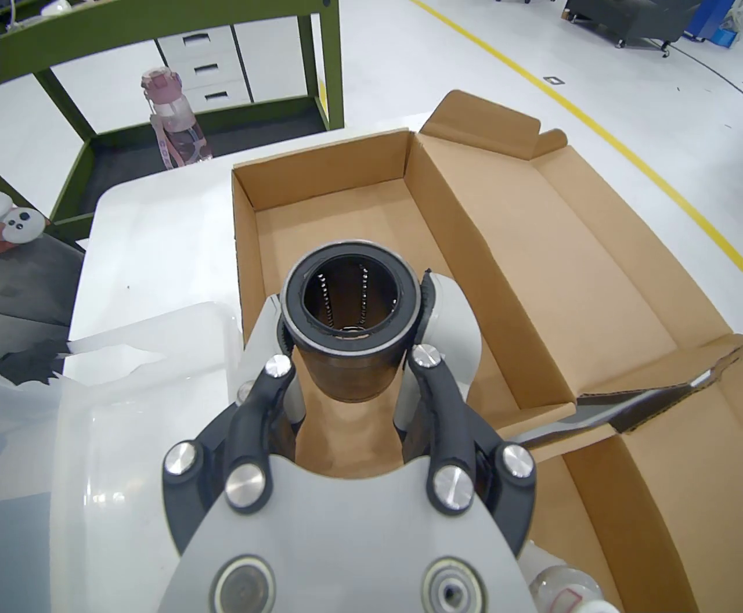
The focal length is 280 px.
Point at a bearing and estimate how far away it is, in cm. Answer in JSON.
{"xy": [349, 372], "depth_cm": 10.7}
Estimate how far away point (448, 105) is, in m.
0.306
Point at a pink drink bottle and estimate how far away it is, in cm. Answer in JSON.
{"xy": [175, 127], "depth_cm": 61.0}
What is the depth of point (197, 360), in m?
0.244
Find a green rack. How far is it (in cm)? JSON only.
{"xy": [175, 22], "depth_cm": 35.0}
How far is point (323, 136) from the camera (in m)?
0.428
